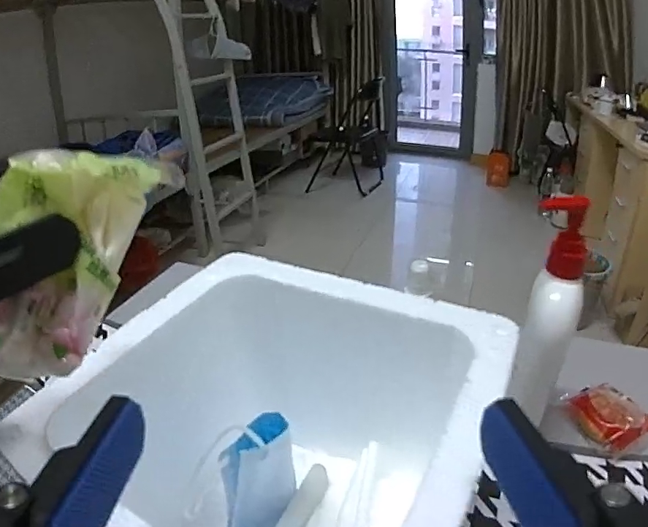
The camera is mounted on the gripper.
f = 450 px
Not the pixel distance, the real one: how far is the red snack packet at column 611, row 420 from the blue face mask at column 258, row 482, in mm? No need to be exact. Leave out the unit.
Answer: 288
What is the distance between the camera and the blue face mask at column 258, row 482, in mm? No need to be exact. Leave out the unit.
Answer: 213
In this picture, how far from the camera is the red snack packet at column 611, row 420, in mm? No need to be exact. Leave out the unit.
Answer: 301
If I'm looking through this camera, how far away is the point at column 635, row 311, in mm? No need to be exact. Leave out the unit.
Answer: 1352
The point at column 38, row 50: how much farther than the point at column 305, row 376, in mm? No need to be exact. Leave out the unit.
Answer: 1676
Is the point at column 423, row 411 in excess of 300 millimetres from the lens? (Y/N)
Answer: N
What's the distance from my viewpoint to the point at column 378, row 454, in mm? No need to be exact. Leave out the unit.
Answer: 257
